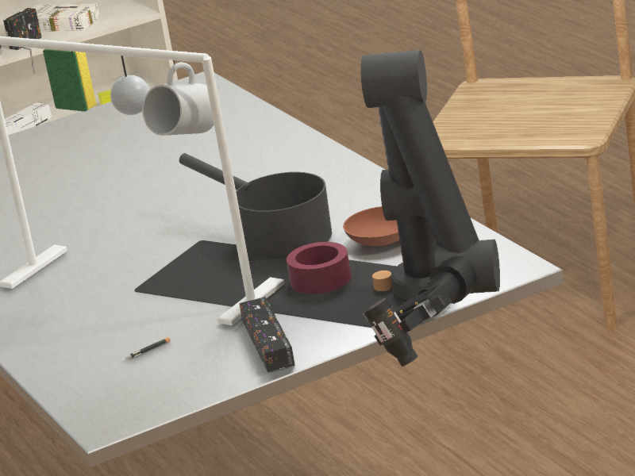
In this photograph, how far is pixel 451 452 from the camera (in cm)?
474.6

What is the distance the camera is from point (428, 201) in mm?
3614

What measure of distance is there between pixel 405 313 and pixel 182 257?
704mm

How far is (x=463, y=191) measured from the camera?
5969 mm

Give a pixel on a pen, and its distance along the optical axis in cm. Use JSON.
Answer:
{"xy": [148, 348], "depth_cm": 375.6}

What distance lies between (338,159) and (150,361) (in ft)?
2.685

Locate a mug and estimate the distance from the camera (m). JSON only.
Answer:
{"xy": [178, 106], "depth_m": 3.799}

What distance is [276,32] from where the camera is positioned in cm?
736.3

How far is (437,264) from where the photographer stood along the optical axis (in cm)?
360.5

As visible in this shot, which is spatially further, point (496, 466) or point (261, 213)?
point (496, 466)

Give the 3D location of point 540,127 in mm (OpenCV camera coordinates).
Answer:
(506, -251, 5085)

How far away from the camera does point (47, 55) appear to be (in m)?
3.871

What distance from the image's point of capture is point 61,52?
151.51 inches

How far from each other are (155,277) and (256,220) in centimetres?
21.2

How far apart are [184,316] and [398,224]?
1.354 ft

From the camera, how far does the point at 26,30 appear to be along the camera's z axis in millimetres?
5441

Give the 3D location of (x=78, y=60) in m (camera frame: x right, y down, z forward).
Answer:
(-0.410, -0.304, 3.845)

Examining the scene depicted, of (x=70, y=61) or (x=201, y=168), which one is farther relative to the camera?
(x=201, y=168)

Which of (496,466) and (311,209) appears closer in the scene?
(311,209)
